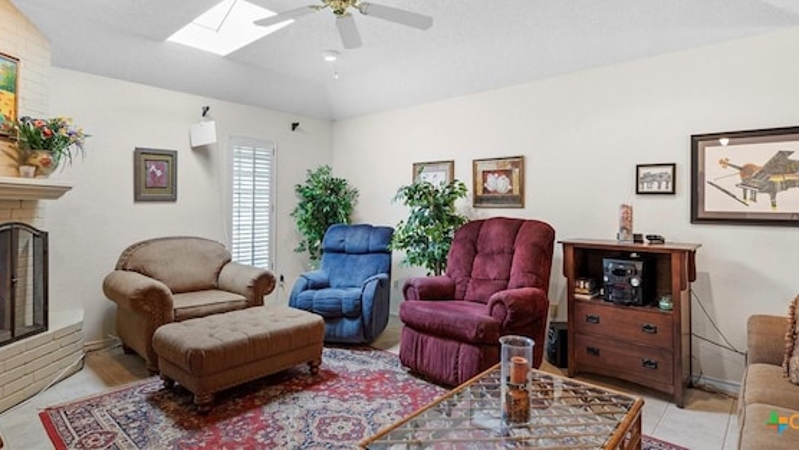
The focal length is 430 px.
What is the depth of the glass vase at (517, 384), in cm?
176.4
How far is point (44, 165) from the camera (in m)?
2.99
